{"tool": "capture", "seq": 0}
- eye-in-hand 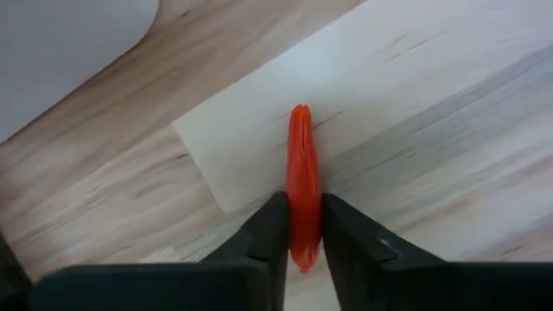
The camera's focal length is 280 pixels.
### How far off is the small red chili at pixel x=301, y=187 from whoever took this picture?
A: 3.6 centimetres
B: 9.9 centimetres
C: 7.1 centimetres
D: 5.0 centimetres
B

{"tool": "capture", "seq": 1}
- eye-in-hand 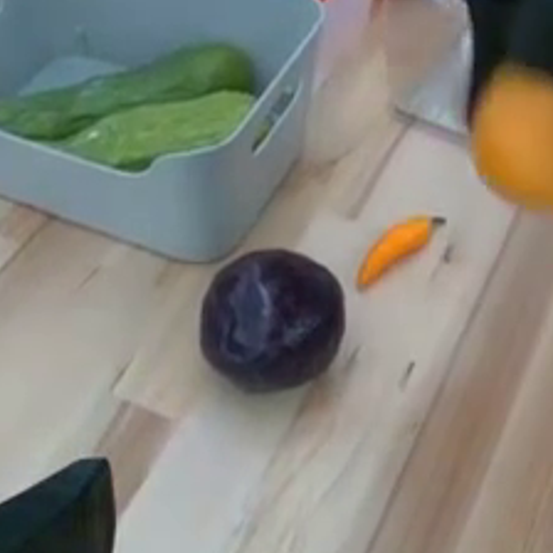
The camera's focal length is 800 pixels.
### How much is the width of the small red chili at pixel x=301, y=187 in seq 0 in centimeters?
1.2 centimetres

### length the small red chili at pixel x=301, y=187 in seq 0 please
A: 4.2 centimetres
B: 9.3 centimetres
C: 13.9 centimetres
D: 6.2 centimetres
D

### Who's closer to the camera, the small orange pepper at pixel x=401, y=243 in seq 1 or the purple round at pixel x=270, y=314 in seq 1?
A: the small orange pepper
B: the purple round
B

